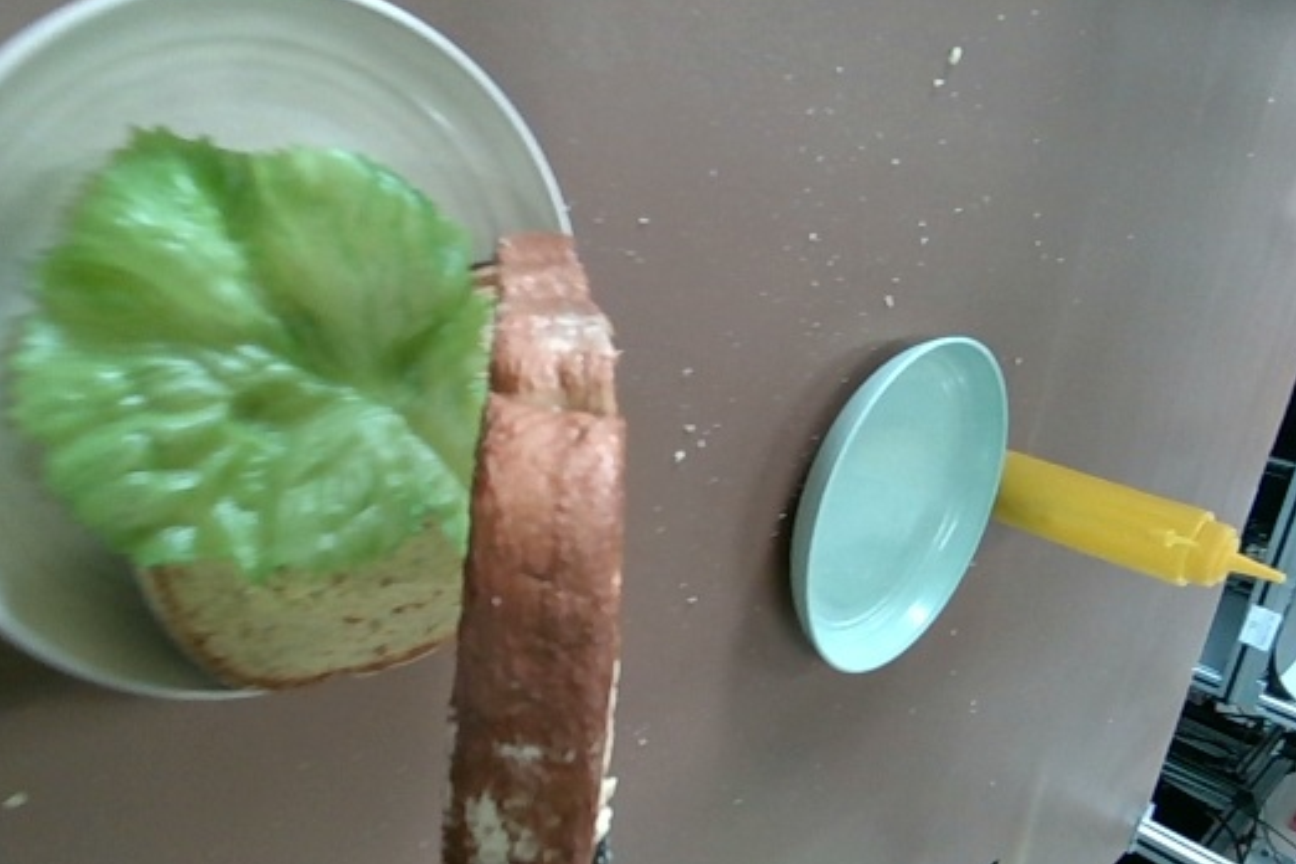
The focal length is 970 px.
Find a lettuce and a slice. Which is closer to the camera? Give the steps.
Lettuce: at (256, 333), depth ≈ 24.8 cm
Slice: at (544, 569), depth ≈ 10.8 cm
Compare the depths: 10.8 < 24.8
Closer to the camera: slice
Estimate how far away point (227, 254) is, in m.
0.242
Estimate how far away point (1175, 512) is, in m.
0.562
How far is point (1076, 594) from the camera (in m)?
0.874
